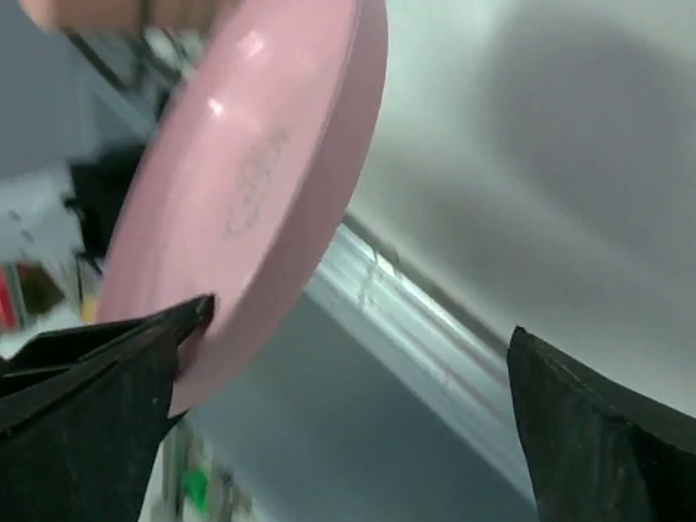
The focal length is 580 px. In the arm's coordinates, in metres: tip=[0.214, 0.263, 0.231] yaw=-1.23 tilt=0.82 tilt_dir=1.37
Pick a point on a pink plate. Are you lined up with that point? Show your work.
Pink plate: pixel (252, 164)
Spot straight below the gripper: (649, 158)
Offset right in the image ≈ -0.108 m
Offset up in the image ≈ 0.012 m
Image right, in the arm's axes = (cos(yaw), sin(yaw)) = (cos(-1.23), sin(-1.23)) = (0.334, -0.942)
Image up, in the arm's axes = (-sin(yaw), cos(yaw)) = (0.942, 0.334)
Move = offset right × image right + offset up × image up = -0.108 × (0.334, -0.942) + 0.012 × (0.942, 0.334) = (-0.025, 0.106) m
Goal = tip + move = (0.214, 0.263) + (-0.025, 0.106) = (0.189, 0.369) m
Distance to move = √((-0.025)² + 0.106²) = 0.109 m
Lined up (within 0.02 m)? 0.109 ≥ 0.02, so no
